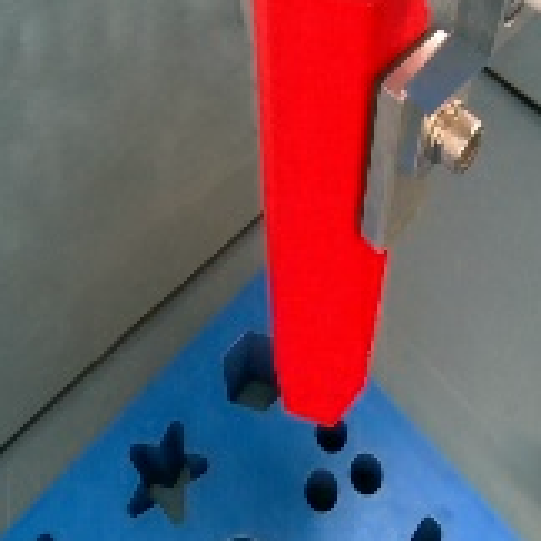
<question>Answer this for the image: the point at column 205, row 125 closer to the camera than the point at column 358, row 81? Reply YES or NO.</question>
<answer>NO</answer>
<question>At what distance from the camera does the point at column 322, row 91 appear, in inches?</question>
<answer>4.8 inches</answer>
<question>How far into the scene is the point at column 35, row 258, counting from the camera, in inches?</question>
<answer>14.1 inches</answer>
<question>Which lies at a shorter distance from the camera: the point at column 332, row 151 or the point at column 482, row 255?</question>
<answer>the point at column 332, row 151</answer>
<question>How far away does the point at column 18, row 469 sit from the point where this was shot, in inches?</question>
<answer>13.9 inches</answer>
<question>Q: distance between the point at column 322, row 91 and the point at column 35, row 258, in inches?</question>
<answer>11.5 inches</answer>
